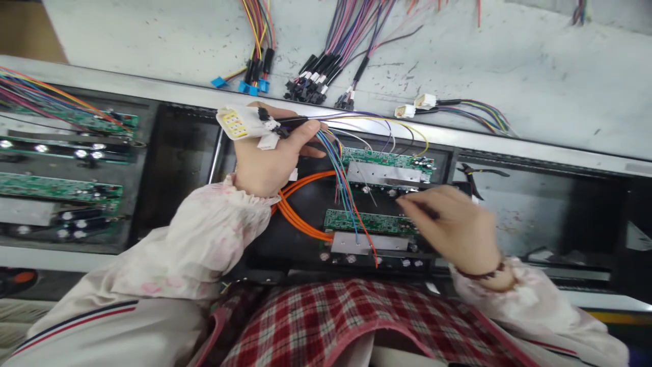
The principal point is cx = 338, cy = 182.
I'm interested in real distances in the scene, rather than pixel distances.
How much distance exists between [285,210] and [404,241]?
184mm

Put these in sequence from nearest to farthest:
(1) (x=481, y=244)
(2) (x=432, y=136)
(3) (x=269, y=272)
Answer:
(1) (x=481, y=244) < (3) (x=269, y=272) < (2) (x=432, y=136)

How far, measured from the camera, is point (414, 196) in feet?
0.629

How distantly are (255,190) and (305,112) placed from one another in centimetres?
16.3

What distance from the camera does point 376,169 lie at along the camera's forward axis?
230mm

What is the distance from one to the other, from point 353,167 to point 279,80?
0.769 feet

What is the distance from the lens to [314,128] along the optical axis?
0.564 feet

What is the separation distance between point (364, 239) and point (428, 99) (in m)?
0.313

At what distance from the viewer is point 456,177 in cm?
39.8

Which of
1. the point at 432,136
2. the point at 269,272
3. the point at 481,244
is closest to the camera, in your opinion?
the point at 481,244

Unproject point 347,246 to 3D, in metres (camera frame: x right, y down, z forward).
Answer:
(0.013, 0.122, 0.230)

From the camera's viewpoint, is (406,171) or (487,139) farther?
(487,139)

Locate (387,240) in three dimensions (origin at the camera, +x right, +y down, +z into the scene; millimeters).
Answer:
(72, 114, 235)

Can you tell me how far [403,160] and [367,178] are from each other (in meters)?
0.085

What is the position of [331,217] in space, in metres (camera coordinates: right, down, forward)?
(-0.012, 0.075, 0.258)

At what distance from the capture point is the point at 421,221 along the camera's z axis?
0.183 metres

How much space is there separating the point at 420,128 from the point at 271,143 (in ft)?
0.888

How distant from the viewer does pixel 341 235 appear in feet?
0.751

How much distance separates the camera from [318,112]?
23.0cm

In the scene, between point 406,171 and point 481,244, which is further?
point 406,171

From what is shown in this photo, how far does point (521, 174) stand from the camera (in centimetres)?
40.8

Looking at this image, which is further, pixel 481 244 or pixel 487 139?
pixel 487 139

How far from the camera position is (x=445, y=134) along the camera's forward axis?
28.5 cm
